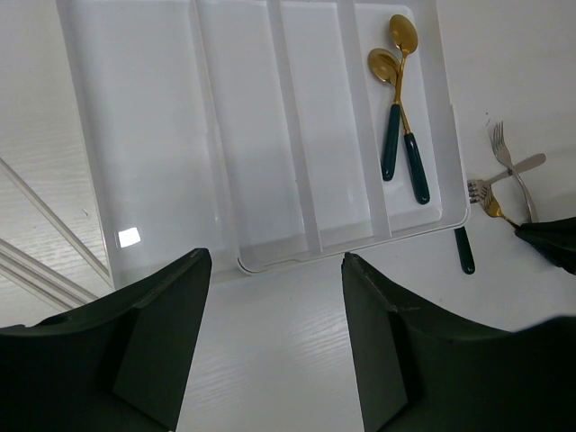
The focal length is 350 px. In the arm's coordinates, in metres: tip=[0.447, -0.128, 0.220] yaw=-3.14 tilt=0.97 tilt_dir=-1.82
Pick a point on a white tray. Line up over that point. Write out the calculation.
White tray: pixel (235, 114)
Where the gripper would land: (211, 244)
Gap right in the image ~ 0.020 m
Gap up in the image ~ 0.127 m
Image right, in the arm's axes = (cos(yaw), sin(yaw)) = (cos(-3.14), sin(-3.14)) = (-1.000, -0.002)
Image up, in the arm's axes = (-sin(yaw), cos(yaw)) = (0.002, -1.000)
Move = gap right * image right + gap up * image up = 0.020 * (-1.000, -0.002) + 0.127 * (0.002, -1.000) = (-0.020, -0.127) m
Goal = tip + move = (0.447, -0.128) + (-0.020, -0.127) = (0.427, -0.255) m
Distance to move = sqrt((-0.020)**2 + (-0.127)**2) = 0.129 m
Lined up already (within 0.02 m)? 0.129 >= 0.02, so no
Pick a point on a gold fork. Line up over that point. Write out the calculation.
Gold fork: pixel (490, 204)
Where the gripper would land: (211, 244)
Gap right in the image ~ 0.354 m
Gap up in the image ~ 0.050 m
Image right, in the arm's axes = (cos(yaw), sin(yaw)) = (cos(-3.14), sin(-3.14)) = (-1.000, -0.002)
Image up, in the arm's axes = (-sin(yaw), cos(yaw)) = (0.002, -1.000)
Move = gap right * image right + gap up * image up = 0.354 * (-1.000, -0.002) + 0.050 * (0.002, -1.000) = (-0.354, -0.051) m
Goal = tip + move = (0.447, -0.128) + (-0.354, -0.051) = (0.093, -0.179) m
Distance to move = sqrt((-0.354)**2 + (-0.051)**2) = 0.358 m
Lined up already (within 0.02 m)? 0.358 >= 0.02, so no
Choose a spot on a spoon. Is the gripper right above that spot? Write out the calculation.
Spoon: pixel (382, 62)
Where the gripper would land: (211, 244)
Gap right in the image ~ 0.181 m
Gap up in the image ~ 0.202 m
Image right, in the arm's axes = (cos(yaw), sin(yaw)) = (cos(-3.14), sin(-3.14)) = (-1.000, -0.002)
Image up, in the arm's axes = (-sin(yaw), cos(yaw)) = (0.002, -1.000)
Move = gap right * image right + gap up * image up = 0.181 * (-1.000, -0.002) + 0.202 * (0.002, -1.000) = (-0.181, -0.202) m
Goal = tip + move = (0.447, -0.128) + (-0.181, -0.202) = (0.266, -0.330) m
Distance to move = sqrt((-0.181)**2 + (-0.202)**2) = 0.271 m
Lined up (within 0.02 m)? 0.271 >= 0.02, so no
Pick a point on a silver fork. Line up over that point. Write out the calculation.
Silver fork: pixel (500, 152)
Where the gripper would land: (211, 244)
Gap right in the image ~ 0.374 m
Gap up in the image ~ 0.120 m
Image right, in the arm's axes = (cos(yaw), sin(yaw)) = (cos(-3.14), sin(-3.14)) = (-1.000, -0.002)
Image up, in the arm's axes = (-sin(yaw), cos(yaw)) = (0.002, -1.000)
Move = gap right * image right + gap up * image up = 0.374 * (-1.000, -0.002) + 0.120 * (0.002, -1.000) = (-0.374, -0.121) m
Goal = tip + move = (0.447, -0.128) + (-0.374, -0.121) = (0.073, -0.249) m
Distance to move = sqrt((-0.374)**2 + (-0.121)**2) = 0.393 m
Lined up already (within 0.02 m)? 0.393 >= 0.02, so no
